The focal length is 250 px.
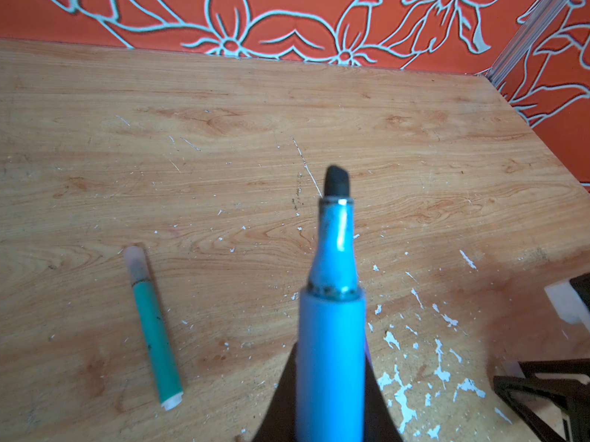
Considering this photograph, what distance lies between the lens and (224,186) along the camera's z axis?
1.036 ft

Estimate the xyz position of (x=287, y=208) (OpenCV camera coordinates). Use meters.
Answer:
(-0.008, -0.016, 0.314)

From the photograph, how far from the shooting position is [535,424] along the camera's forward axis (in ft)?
0.669

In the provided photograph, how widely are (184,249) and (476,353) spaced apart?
32.9 centimetres

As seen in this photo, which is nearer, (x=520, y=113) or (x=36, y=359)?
(x=36, y=359)

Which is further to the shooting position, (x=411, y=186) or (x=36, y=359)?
(x=411, y=186)

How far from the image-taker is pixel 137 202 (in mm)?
291

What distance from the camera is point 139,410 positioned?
0.209m

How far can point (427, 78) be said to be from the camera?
1.752 feet

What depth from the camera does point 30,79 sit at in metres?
0.352

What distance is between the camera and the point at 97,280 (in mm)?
249

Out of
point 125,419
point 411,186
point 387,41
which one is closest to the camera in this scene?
point 125,419

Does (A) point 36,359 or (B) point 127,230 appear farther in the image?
(B) point 127,230

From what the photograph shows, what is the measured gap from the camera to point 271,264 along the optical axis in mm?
277

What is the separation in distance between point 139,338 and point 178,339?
0.099 ft

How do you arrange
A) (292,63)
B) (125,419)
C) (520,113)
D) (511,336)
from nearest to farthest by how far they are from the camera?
(125,419)
(511,336)
(292,63)
(520,113)

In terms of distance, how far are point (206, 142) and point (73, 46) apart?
10.01 inches

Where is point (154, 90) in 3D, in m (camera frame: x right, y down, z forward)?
(-0.198, -0.175, 0.376)

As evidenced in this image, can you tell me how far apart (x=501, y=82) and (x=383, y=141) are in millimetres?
530

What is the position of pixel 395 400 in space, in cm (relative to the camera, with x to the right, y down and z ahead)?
(9.5, 15.7, 23.0)

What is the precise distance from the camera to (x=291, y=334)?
24.7 cm

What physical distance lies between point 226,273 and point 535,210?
49.2 cm

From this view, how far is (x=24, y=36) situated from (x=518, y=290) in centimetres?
76.9
